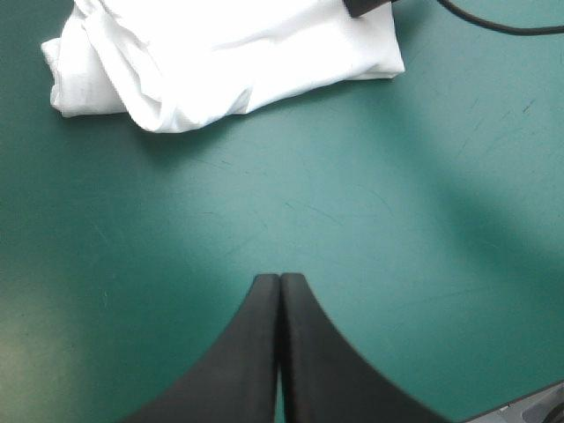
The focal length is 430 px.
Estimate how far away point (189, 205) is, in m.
0.337
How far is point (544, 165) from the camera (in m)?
0.385
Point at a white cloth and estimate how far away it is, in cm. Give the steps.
Pixel: (248, 41)
Edge pixels: (49, 66), (403, 66)
Apparent span = 403 - 49 = 354 px
Actual span: about 28.5 cm
Depth = focal length * actual span / apparent span = 430 * 28.5 / 354 = 34.6 cm
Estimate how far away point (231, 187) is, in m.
0.342
